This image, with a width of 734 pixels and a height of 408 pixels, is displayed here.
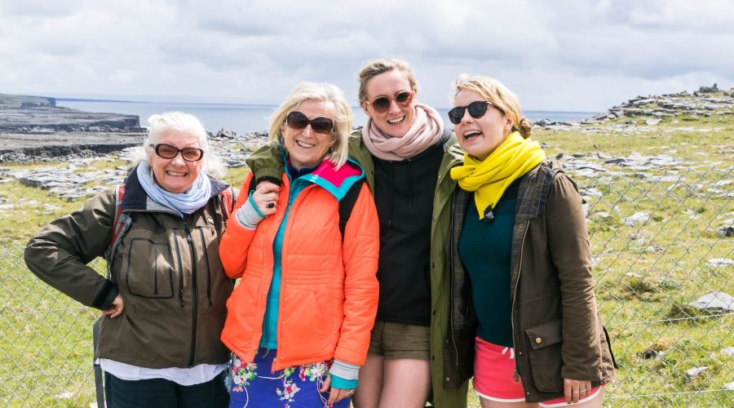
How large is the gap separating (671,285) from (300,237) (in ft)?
21.9

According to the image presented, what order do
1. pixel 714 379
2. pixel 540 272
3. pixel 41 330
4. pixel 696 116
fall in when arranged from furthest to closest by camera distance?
pixel 696 116, pixel 41 330, pixel 714 379, pixel 540 272

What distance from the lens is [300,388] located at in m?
3.53

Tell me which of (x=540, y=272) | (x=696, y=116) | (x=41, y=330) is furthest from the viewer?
(x=696, y=116)

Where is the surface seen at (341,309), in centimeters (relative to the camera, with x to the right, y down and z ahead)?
(-16, 66, 358)

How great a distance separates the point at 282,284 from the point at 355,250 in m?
0.49

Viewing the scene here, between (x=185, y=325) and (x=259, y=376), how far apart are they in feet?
1.90

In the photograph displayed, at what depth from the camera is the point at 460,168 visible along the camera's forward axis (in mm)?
3498

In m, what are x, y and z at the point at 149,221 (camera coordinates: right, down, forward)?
(-1.39, 0.11, 3.66)

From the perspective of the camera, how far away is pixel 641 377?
618cm

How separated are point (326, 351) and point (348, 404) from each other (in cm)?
47

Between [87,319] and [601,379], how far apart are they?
8167 mm

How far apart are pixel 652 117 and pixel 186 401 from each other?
5238cm

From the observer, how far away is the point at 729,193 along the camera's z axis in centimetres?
1245

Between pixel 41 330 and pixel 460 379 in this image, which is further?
pixel 41 330

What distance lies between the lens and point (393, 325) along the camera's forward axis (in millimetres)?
3854

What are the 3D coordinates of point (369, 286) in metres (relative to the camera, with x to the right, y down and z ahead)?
(0.02, 0.51, 3.55)

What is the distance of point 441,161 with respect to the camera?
151 inches

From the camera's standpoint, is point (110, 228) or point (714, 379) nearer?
point (110, 228)

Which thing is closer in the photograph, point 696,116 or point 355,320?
point 355,320

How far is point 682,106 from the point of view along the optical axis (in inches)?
2052

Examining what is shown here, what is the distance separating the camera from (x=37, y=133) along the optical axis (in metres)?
62.3

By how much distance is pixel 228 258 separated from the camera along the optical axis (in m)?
3.66
